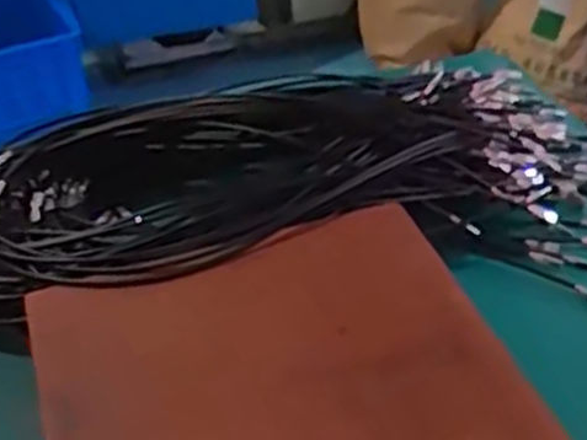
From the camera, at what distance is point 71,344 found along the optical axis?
579 millimetres

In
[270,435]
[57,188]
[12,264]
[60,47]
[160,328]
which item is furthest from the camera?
[60,47]

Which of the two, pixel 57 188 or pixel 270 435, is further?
pixel 57 188

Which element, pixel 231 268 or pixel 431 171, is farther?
pixel 431 171

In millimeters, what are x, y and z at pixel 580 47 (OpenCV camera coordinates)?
(653, -393, 2069)

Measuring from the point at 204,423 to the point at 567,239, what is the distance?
1.098 ft

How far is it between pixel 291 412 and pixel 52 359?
0.544 ft

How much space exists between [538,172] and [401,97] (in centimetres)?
12.6

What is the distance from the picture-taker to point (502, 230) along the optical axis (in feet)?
2.261

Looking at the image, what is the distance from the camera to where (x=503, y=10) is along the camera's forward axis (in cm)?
208.4

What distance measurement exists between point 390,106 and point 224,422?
332 mm

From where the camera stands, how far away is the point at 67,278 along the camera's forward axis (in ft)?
2.103

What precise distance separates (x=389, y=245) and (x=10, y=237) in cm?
28.5

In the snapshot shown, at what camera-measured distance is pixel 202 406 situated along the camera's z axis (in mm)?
520

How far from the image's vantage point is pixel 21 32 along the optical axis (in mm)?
2664

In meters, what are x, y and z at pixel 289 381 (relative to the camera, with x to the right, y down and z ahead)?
(-0.002, 0.094, 0.526)

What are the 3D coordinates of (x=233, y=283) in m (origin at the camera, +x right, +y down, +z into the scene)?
(-0.040, 0.042, 0.610)

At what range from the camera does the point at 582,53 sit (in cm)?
207.7

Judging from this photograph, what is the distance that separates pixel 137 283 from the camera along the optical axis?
62.6 cm

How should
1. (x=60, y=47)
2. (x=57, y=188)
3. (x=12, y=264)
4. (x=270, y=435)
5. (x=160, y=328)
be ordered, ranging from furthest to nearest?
(x=60, y=47)
(x=57, y=188)
(x=12, y=264)
(x=160, y=328)
(x=270, y=435)

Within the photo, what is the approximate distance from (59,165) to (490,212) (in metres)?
0.357

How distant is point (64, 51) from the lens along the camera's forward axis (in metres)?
2.394
